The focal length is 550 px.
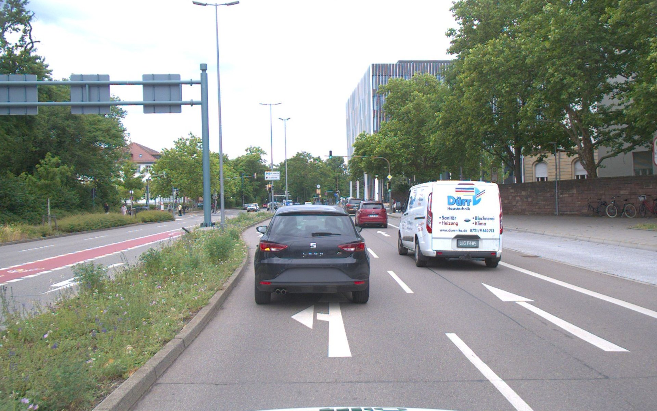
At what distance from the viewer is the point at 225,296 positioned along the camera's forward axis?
8.59m

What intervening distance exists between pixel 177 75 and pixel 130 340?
22.4 metres

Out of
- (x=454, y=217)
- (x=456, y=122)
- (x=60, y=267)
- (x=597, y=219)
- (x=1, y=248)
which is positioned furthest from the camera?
(x=456, y=122)

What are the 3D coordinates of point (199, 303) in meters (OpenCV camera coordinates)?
(-1.78, 1.28, 7.34)

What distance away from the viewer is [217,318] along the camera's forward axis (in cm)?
736

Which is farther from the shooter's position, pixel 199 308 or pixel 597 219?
pixel 597 219

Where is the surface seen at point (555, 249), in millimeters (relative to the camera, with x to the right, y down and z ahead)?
(7039, 1439, 17573)

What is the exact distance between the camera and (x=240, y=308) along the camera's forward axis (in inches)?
316

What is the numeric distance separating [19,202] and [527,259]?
36.9 metres

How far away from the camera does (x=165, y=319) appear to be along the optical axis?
6.46 m

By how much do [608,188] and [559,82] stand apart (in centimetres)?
903

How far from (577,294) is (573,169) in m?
54.8

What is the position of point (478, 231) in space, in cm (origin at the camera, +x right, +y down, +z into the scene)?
(314, 61, 1203)

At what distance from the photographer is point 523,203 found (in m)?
40.1

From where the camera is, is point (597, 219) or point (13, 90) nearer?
point (13, 90)

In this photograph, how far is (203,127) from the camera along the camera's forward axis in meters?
26.1

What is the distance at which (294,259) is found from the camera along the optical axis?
24.0 ft

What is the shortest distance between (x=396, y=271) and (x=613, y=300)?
187 inches

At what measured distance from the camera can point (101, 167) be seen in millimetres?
53171

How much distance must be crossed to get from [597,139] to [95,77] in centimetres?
3059

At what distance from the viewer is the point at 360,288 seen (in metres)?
7.43

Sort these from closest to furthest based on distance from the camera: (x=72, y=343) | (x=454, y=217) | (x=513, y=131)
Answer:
(x=72, y=343) < (x=454, y=217) < (x=513, y=131)

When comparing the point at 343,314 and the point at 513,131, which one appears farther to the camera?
the point at 513,131
